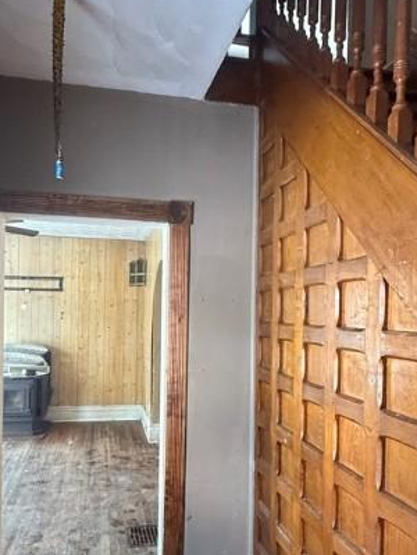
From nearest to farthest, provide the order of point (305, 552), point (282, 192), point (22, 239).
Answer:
point (305, 552), point (282, 192), point (22, 239)

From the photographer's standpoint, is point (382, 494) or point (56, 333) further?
point (56, 333)

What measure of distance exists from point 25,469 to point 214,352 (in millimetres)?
3033

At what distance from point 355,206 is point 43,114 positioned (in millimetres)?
1518

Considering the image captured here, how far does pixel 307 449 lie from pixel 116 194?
144 centimetres

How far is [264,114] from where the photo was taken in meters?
2.28

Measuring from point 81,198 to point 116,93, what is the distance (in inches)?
21.7

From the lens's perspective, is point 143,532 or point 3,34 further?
point 143,532

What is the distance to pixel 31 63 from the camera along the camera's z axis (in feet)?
6.51

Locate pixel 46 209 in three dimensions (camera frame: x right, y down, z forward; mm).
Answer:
(-774, -313, 2066)

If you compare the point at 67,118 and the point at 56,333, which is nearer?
the point at 67,118

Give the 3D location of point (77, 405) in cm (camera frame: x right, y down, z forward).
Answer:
(-191, 186, 607)

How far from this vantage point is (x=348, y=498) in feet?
4.63

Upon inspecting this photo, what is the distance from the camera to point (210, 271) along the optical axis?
226 cm

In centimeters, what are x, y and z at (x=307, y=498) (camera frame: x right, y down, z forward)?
(38, 86, 166)

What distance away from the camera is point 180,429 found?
213 centimetres

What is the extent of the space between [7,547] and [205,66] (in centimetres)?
308

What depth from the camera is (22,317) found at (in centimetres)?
612

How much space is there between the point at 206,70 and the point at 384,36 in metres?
0.84

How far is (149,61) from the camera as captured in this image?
6.47ft

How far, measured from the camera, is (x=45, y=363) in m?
5.60

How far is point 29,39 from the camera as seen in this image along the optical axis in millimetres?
1800

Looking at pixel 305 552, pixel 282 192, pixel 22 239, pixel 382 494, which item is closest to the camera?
pixel 382 494
